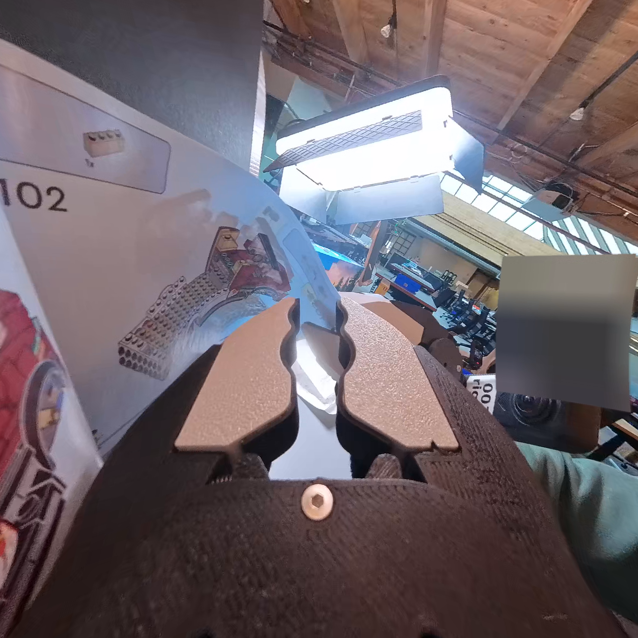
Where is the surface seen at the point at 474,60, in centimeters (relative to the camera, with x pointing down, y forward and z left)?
(-317.3, 328.3, -190.5)

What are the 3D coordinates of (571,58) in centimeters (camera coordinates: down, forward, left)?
(-258.2, 265.4, -250.3)

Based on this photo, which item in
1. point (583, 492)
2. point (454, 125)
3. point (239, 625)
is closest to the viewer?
point (239, 625)

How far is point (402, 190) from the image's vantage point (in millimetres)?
550

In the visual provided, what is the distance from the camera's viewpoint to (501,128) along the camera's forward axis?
151.46 inches

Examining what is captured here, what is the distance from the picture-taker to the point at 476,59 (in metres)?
3.27

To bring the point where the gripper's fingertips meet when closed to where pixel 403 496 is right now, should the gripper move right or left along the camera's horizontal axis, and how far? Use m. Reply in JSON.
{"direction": "right", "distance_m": 0.016}

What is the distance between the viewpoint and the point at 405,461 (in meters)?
0.06

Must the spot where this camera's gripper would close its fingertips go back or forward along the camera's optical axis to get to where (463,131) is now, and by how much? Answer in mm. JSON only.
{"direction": "forward", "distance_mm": 204}

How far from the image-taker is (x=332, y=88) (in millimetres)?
4661

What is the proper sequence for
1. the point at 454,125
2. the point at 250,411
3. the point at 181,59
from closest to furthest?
the point at 250,411 → the point at 181,59 → the point at 454,125

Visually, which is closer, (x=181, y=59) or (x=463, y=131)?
(x=181, y=59)

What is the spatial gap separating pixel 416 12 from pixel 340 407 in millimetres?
4832

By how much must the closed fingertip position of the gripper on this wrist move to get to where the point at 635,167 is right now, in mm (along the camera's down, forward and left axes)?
(-1940, 3303, -4076)

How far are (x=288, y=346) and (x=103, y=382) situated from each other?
0.07 metres

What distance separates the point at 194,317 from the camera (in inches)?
5.74

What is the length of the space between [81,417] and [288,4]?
5773mm

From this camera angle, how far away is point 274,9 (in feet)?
12.57

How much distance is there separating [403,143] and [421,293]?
3.20 metres

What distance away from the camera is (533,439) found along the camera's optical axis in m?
0.16

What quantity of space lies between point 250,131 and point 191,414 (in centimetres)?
20.0

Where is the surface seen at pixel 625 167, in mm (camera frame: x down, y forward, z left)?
(-1996, 3530, -4038)

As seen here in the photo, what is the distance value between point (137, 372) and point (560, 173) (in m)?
5.89

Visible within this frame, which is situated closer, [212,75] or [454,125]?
[212,75]

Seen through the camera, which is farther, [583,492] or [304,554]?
[583,492]

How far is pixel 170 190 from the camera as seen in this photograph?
0.11 metres

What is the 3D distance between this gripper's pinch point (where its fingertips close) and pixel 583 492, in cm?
41.1
